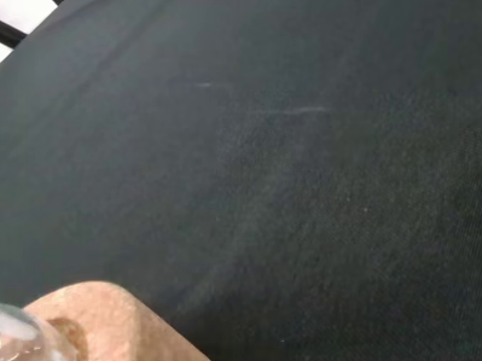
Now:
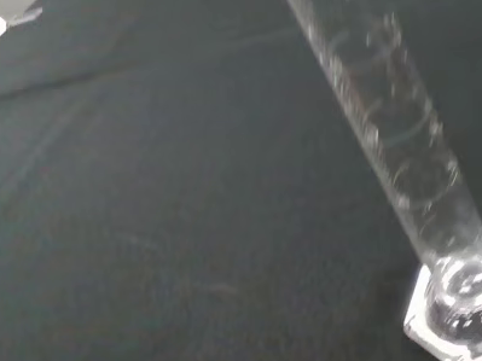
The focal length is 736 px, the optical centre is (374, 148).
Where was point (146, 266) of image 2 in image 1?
[216, 108]
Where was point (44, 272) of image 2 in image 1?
[107, 134]
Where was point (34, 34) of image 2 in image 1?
out of view
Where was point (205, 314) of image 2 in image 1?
[279, 144]
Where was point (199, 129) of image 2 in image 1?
out of view
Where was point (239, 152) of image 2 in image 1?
out of view
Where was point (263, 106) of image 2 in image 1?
out of view
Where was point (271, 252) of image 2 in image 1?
[367, 65]
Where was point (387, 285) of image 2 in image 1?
out of view
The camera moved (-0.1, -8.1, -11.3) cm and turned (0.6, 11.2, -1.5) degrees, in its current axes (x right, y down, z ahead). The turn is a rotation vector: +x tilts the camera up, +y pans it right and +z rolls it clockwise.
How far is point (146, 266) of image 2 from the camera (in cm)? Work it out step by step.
Match in image 1: (216, 108)
Lens distortion: small
With the camera's turn undone = (216, 108) rotated by (-0.6, -11.2, 1.5) degrees = (58, 107)
Disparity in y = 107 - 266 = -159 px
Pixels from centre = 107 - 148 = -41 px
Depth = (focal length * move down - pixels from centre * move ahead) / disparity = (736 * (-8.1) - (-41) * (-11.3)) / (-159) = (-5961.6 - 463.3) / (-159) = -6424.9 / (-159) = 40.4 cm
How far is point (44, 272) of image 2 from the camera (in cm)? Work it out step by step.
Match in image 1: (107, 134)
Lens distortion: small
With the camera's turn undone = (107, 134) rotated by (-0.6, -11.2, 1.5) degrees = (-70, 131)
Disparity in y = 131 - 272 = -141 px
Pixels from centre = 131 - 148 = -17 px
Depth = (focal length * move down - pixels from centre * move ahead) / disparity = (736 * (-8.1) - (-17) * (-11.3)) / (-141) = (-5961.6 - 192.1) / (-141) = -6153.7 / (-141) = 43.6 cm
